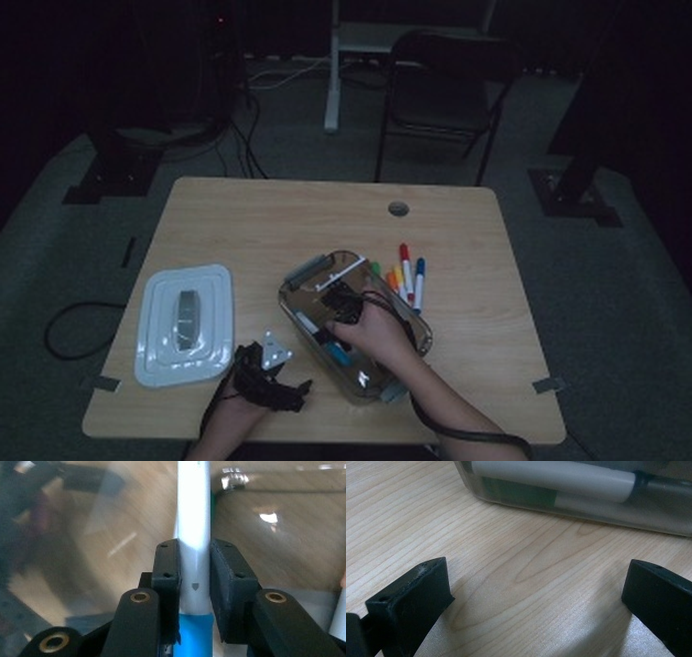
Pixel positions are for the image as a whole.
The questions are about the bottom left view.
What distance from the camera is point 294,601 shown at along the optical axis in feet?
0.234

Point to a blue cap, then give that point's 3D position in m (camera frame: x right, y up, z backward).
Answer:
(193, 646), at (0.008, -0.033, -0.092)

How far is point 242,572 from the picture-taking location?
0.257 ft

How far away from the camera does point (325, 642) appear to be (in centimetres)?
5.6

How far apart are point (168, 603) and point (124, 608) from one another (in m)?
0.017

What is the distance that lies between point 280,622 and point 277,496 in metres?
0.113

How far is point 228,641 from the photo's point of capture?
8.1 centimetres

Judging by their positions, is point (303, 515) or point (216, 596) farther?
point (303, 515)

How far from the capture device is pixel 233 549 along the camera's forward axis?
95 mm

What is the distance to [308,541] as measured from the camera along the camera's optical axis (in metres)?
0.146

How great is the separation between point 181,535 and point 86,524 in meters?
0.119

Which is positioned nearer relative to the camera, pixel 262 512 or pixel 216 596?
pixel 216 596

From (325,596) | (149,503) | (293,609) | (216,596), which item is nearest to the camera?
(293,609)

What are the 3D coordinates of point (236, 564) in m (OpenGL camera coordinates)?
(0.022, -0.002, -0.083)

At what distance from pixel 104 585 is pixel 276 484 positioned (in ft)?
0.474

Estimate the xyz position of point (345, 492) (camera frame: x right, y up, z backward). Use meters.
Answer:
(0.103, 0.040, -0.141)

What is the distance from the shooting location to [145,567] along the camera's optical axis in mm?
180

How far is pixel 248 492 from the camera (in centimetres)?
15.8
